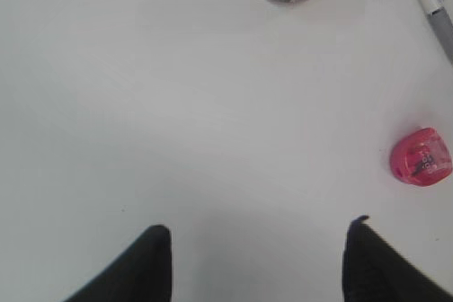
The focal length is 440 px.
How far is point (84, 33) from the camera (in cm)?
28.9
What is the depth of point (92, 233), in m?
0.293
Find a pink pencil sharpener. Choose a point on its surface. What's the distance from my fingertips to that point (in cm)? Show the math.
Where the fingertips would meet: pixel (258, 256), depth ≈ 12.0 cm
Pink pencil sharpener: pixel (421, 159), depth ≈ 31.8 cm
Ahead = object depth - fingertip depth = 31.8 - 12.0 = 19.8 cm
Right of the fingertips ≈ 12.0 cm
Down from the fingertips ≈ -1.8 cm
Straight-line distance = √(ahead² + right² + down²) = √(19.8² + 12.0² + (-1.8)²) = 23.2 cm
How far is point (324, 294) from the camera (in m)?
0.325
